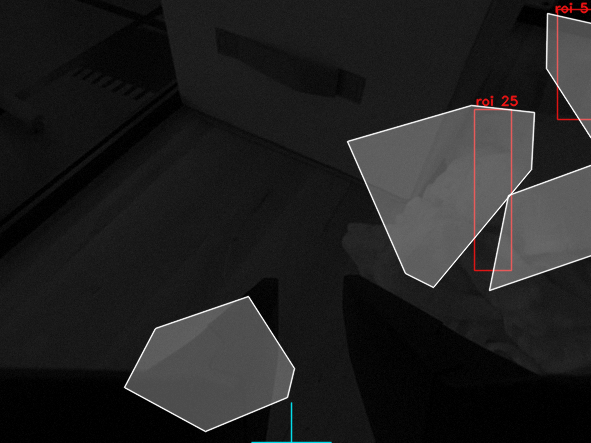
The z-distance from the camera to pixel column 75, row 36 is 2261 mm.
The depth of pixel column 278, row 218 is 379 mm.
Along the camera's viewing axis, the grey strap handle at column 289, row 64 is 327 mm out.
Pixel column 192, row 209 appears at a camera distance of 380 mm.
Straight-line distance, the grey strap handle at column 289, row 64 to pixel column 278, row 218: 136 mm.
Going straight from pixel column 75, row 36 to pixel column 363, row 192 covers 2538 mm.
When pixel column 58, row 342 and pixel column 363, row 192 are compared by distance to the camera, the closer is pixel column 58, row 342.
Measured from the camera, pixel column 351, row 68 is 309 mm away.
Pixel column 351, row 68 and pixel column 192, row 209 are 191 mm apart.
